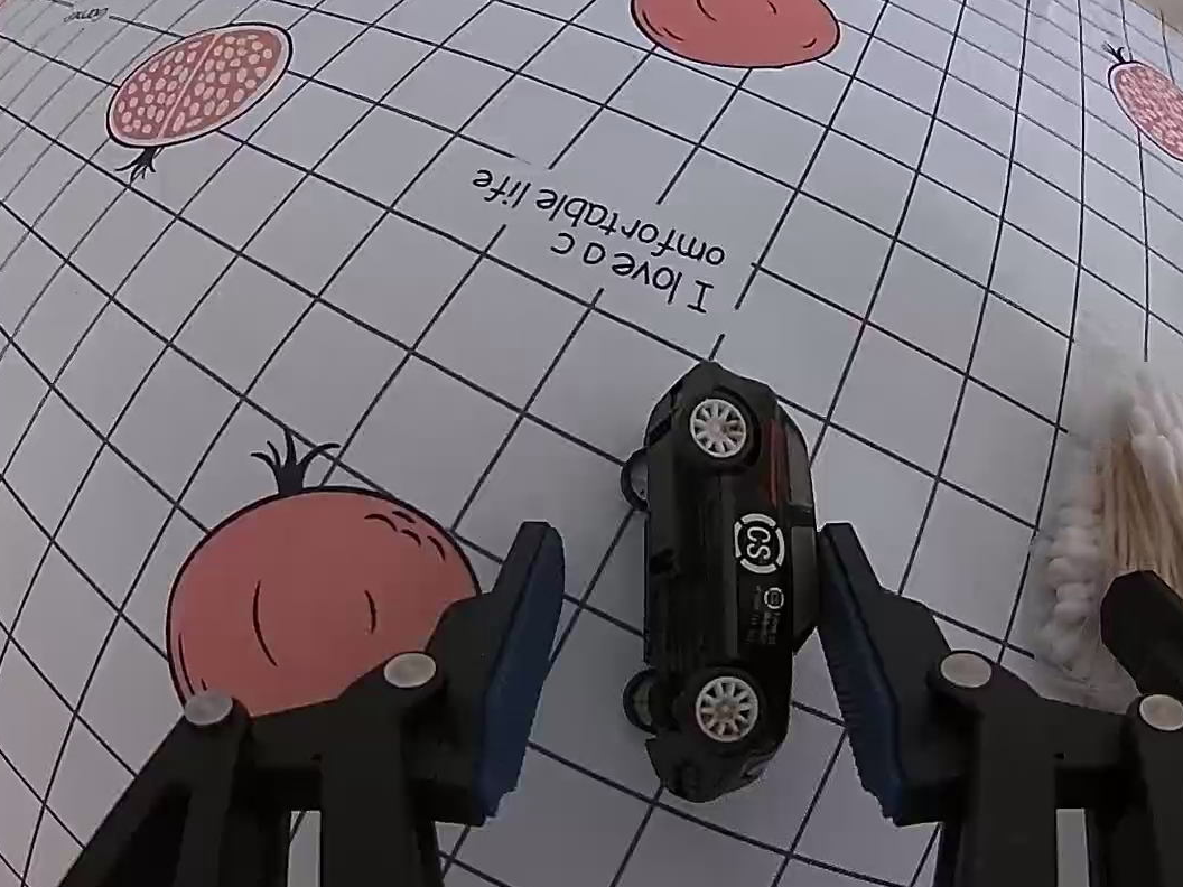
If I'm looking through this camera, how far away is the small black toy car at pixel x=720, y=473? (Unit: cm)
Around 10.9 cm.
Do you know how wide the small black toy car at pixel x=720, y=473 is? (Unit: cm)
Approximately 2.8 cm.
